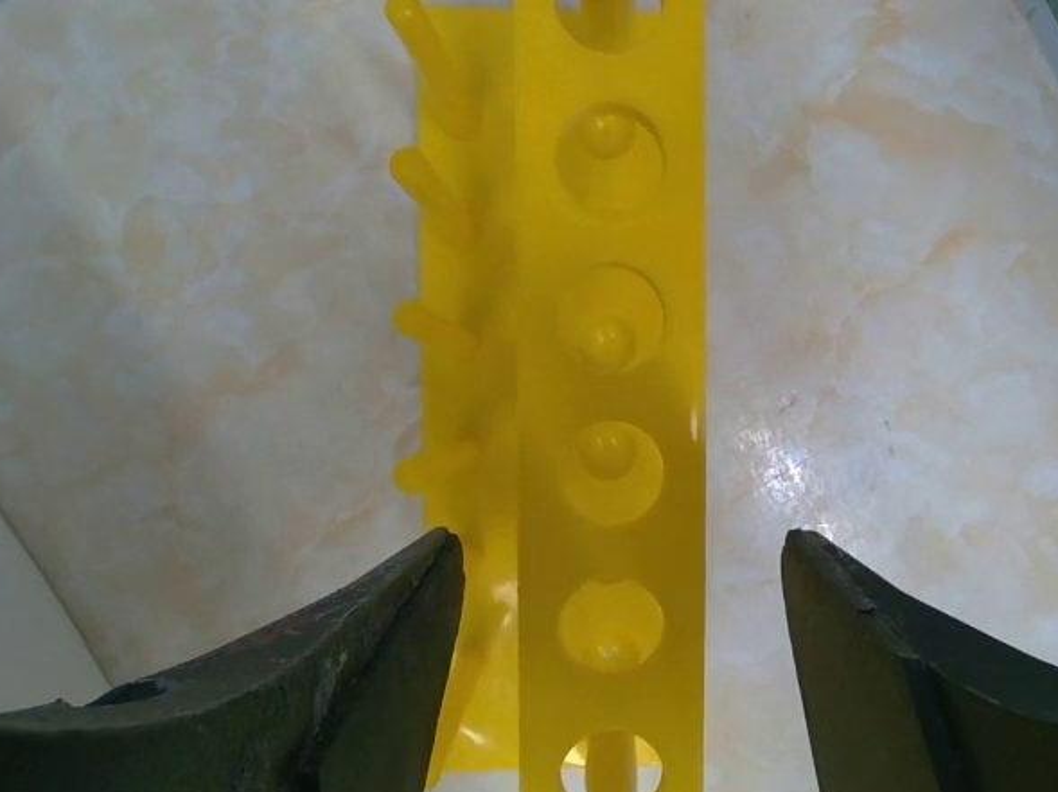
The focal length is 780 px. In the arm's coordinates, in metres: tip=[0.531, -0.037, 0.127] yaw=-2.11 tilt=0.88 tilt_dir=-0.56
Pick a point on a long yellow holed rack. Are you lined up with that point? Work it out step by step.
Long yellow holed rack: pixel (554, 169)
Going straight down, the gripper lands at: (625, 539)
Gap right in the image ≈ -0.014 m
Gap up in the image ≈ 0.073 m
Image right, in the arm's axes = (cos(yaw), sin(yaw)) = (cos(-2.11), sin(-2.11)) = (-0.513, -0.858)
Image up, in the arm's axes = (-sin(yaw), cos(yaw)) = (0.858, -0.513)
Move = gap right · image right + gap up · image up = -0.014 · (-0.513, -0.858) + 0.073 · (0.858, -0.513) = (0.070, -0.025) m
Target = tip + move = (0.531, -0.037) + (0.070, -0.025) = (0.601, -0.062) m
Distance to move = √(0.070² + (-0.025)²) = 0.074 m
Lined up (within 0.02 m)? 0.074 ≥ 0.02, so no
